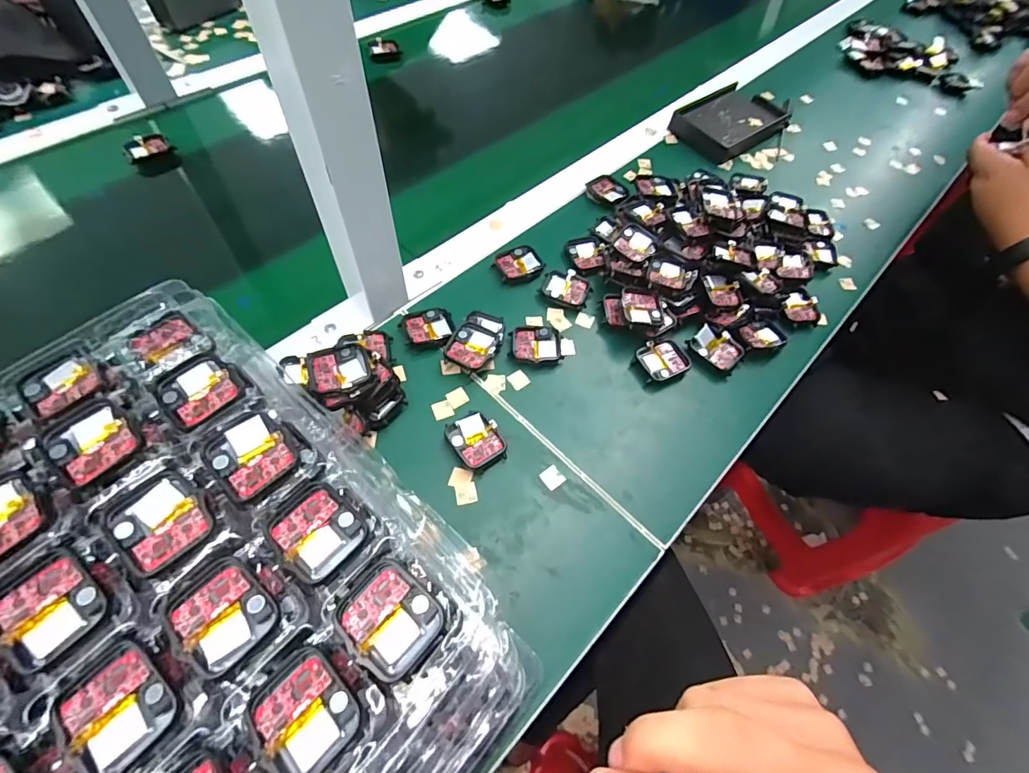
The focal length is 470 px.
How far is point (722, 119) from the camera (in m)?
0.606
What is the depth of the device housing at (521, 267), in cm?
46.8
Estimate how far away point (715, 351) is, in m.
0.424
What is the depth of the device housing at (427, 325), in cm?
41.9
